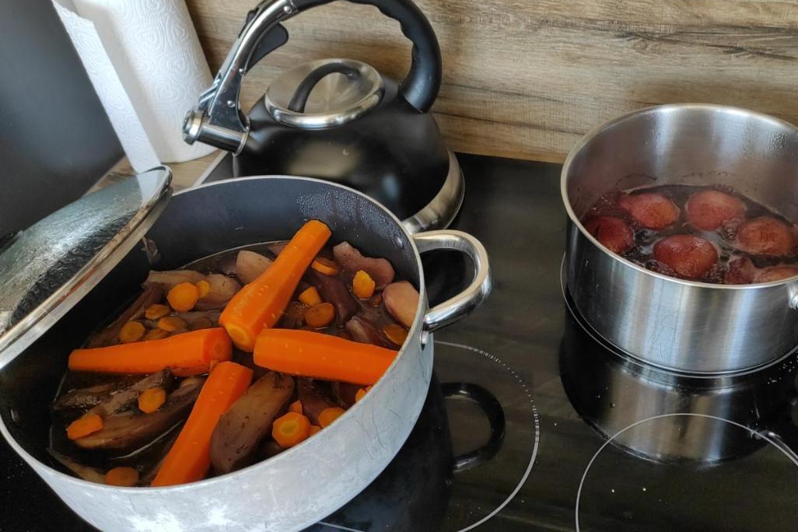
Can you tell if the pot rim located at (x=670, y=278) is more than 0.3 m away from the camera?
Yes
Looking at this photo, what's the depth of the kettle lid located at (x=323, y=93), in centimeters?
About 78.9 cm from the camera.
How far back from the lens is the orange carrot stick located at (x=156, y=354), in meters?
Roughly 0.692 m from the viewpoint.
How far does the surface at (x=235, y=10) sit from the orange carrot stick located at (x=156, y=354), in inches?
About 13.3 in.
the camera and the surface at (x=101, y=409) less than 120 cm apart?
Yes
